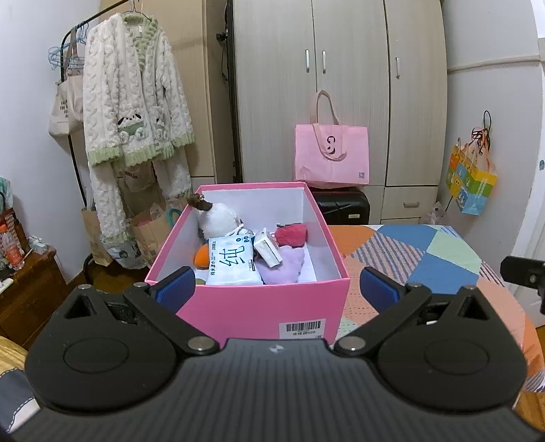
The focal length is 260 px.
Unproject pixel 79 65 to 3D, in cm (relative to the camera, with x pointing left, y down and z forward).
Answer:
(96.8, -75.3, 81.7)

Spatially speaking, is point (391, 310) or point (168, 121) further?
point (168, 121)

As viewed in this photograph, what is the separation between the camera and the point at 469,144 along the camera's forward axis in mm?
799

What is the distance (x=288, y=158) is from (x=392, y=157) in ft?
1.68

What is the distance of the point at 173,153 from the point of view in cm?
110.1

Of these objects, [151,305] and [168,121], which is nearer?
[151,305]

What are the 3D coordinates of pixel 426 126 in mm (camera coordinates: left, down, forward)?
(-763, -460, 1045)

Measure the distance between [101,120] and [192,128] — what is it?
0.48m

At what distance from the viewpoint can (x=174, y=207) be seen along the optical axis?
1.17m

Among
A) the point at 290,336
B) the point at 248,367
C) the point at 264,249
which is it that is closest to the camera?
the point at 248,367

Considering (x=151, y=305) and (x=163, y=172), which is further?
(x=163, y=172)

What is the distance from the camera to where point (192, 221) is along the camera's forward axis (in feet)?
1.37

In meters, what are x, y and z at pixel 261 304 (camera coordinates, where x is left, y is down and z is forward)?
(0.011, 0.078, 0.232)

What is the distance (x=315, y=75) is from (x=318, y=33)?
7.92 inches

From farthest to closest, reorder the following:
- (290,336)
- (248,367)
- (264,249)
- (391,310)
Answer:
(264,249) > (290,336) > (391,310) > (248,367)

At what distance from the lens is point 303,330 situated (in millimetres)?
252

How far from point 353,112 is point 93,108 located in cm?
105.4

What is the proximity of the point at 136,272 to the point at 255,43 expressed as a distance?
1.42m

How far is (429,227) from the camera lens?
1.728ft

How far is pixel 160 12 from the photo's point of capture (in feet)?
2.99

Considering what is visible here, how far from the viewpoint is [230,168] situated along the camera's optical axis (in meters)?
1.43

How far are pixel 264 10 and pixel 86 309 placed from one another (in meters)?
1.22

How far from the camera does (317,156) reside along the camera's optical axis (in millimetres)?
1028
